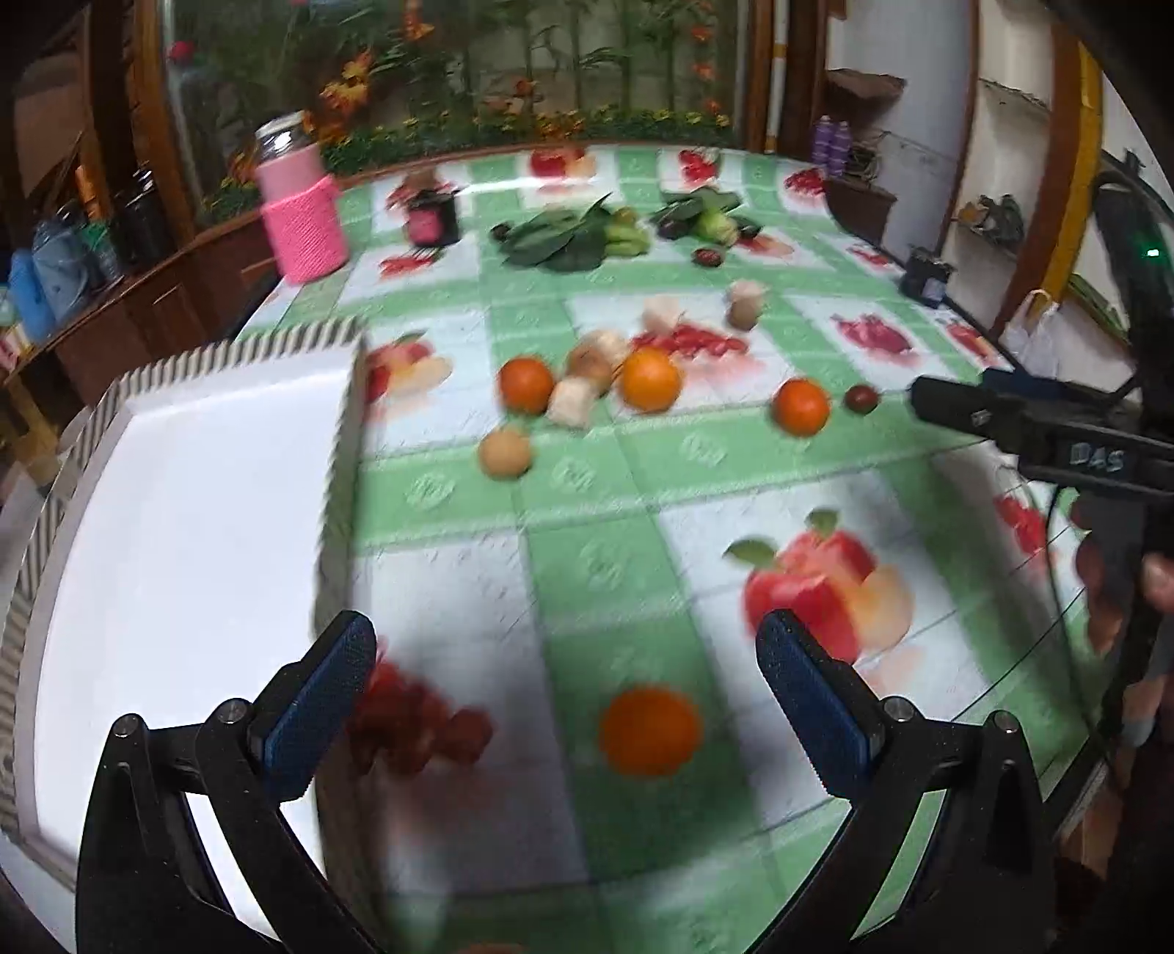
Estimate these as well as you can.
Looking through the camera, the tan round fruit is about 196 mm away.
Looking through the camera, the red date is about 237 mm away.
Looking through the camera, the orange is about 118 mm away.
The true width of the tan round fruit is 25 mm.
